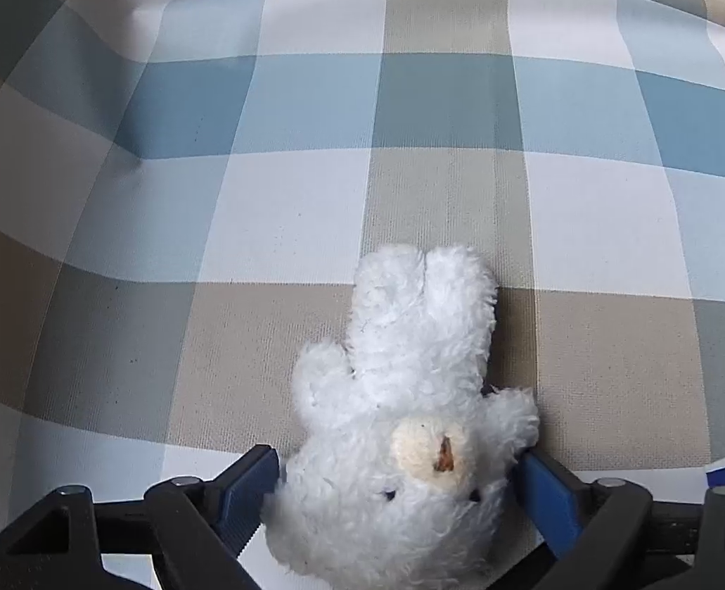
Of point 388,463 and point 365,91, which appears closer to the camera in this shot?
point 388,463

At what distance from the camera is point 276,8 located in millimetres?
239

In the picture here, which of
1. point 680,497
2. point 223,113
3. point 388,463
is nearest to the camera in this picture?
point 388,463

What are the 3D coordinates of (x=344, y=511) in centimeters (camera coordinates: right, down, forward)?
(-0.5, 4.8, 11.0)

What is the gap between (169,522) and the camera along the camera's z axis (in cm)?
8.0

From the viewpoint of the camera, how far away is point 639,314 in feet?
0.530

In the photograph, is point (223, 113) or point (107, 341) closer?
point (107, 341)

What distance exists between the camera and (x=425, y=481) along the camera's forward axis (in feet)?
0.353

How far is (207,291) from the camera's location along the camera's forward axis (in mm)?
186

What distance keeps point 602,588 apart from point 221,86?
0.792ft

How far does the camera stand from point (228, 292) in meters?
0.184

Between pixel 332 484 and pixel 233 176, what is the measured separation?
0.454ft

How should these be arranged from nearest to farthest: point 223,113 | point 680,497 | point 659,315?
point 680,497
point 659,315
point 223,113

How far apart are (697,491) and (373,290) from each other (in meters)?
0.121

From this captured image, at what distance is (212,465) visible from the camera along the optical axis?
0.518 ft

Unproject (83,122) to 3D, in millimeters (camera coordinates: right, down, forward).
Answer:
(-125, -78, 202)

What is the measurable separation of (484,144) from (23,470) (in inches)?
8.27

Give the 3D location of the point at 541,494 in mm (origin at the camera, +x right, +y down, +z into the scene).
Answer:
(41, 45, 109)

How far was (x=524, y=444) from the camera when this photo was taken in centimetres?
12.5

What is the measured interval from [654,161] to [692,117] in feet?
0.136

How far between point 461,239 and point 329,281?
0.158 feet

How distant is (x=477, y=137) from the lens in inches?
7.85

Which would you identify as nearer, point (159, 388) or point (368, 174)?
point (159, 388)
